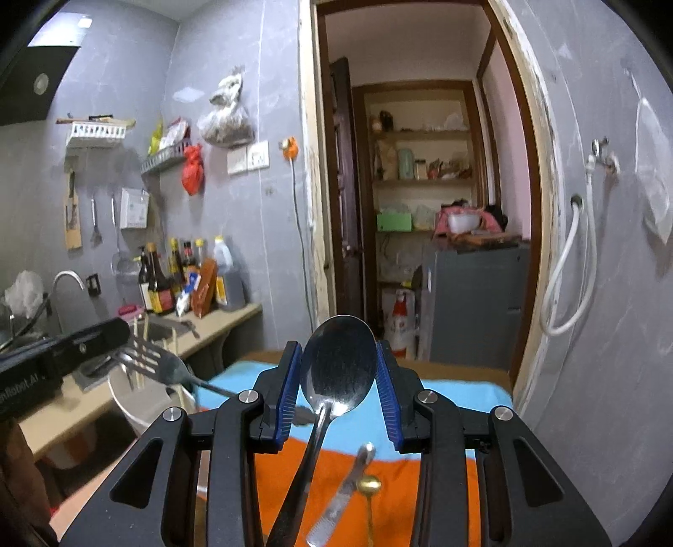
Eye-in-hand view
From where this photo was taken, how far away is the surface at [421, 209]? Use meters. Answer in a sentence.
That's 1.850 m.
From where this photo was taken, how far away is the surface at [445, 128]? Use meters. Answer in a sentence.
That's 1.555 m.
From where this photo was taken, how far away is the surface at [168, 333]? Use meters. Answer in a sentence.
That's 0.720 m.
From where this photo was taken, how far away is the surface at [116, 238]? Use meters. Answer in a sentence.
That's 0.750 m.
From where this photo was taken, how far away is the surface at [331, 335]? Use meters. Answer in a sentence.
That's 0.112 m.
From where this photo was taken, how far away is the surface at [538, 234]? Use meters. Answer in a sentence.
That's 0.603 m.
